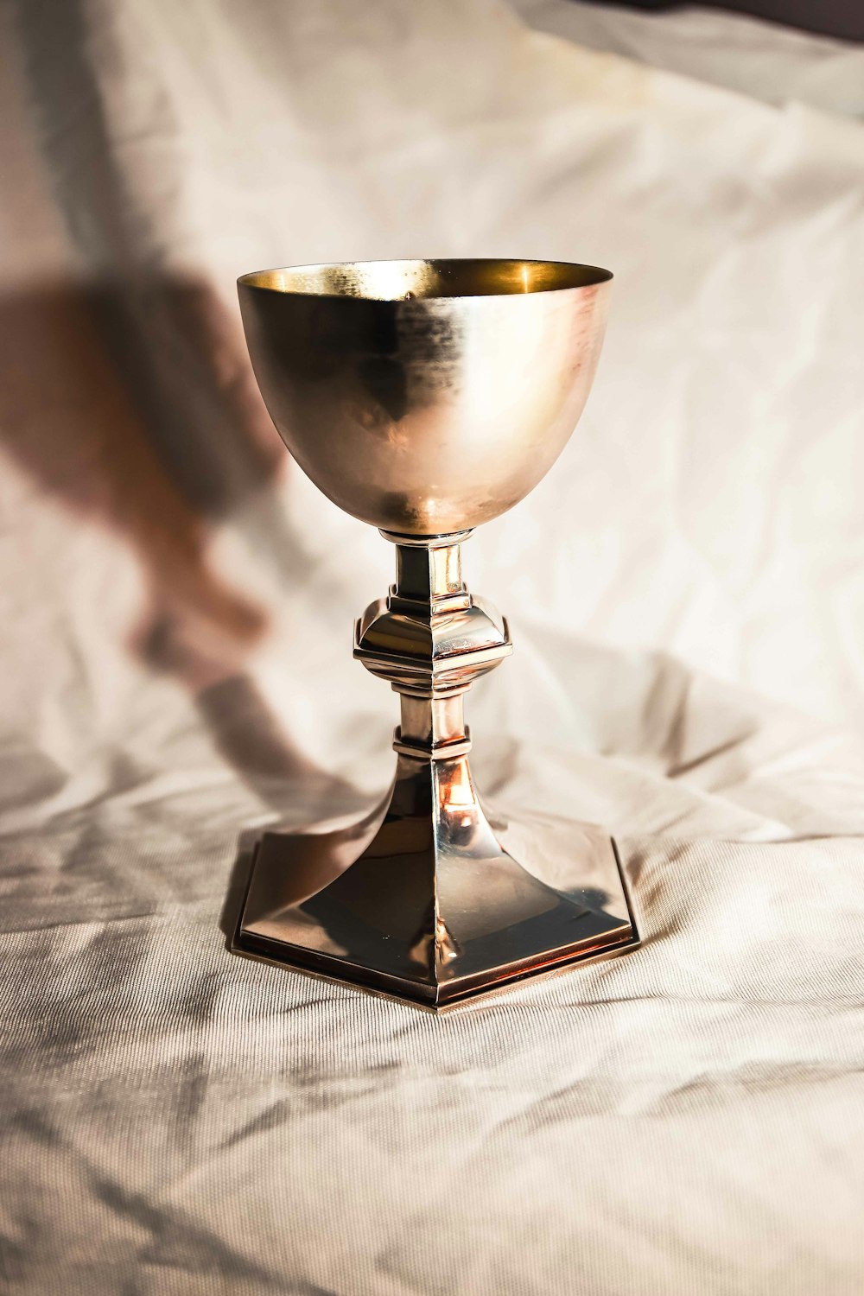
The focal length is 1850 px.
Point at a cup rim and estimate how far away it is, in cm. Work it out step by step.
Position in the image: (439, 267)
Opposite edges: (238, 282), (610, 275)
Size in pixels = sqrt((610 - 238)**2 + (282 - 275)**2) = 372 px
Actual size ~ 9.6 cm
Distance from the camera = focal length * actual size / size in pixels = 1850 * 9.6 / 372 = 47.7 cm
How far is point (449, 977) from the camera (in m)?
0.448
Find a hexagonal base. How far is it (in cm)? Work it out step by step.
Position in the image: (434, 897)
Opposite edges: (244, 905), (625, 897)
Size in pixels = sqrt((625 - 244)**2 + (905 - 897)**2) = 381 px
Actual size ~ 9.7 cm
Distance from the camera = focal length * actual size / size in pixels = 1850 * 9.7 / 381 = 47.1 cm
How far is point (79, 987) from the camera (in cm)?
45.5
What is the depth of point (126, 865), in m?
0.515
